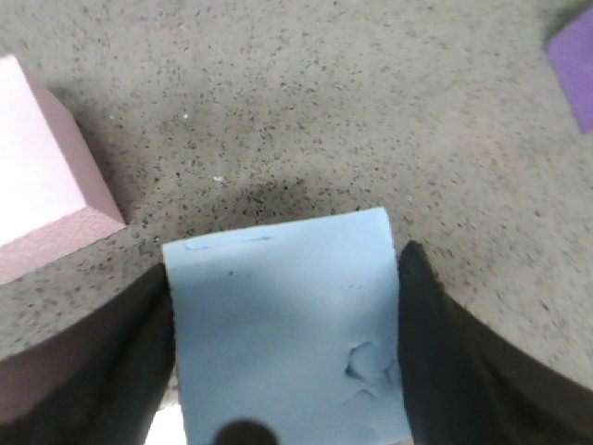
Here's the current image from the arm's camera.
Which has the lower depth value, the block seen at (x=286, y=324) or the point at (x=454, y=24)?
block seen at (x=286, y=324)
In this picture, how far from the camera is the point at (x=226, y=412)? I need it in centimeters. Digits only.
10.6
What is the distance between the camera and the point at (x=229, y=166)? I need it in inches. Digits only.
9.1
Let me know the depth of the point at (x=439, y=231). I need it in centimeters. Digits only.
24.1
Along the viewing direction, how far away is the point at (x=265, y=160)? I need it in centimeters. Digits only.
23.5
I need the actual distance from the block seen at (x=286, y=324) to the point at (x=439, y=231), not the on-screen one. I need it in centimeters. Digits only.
15.4
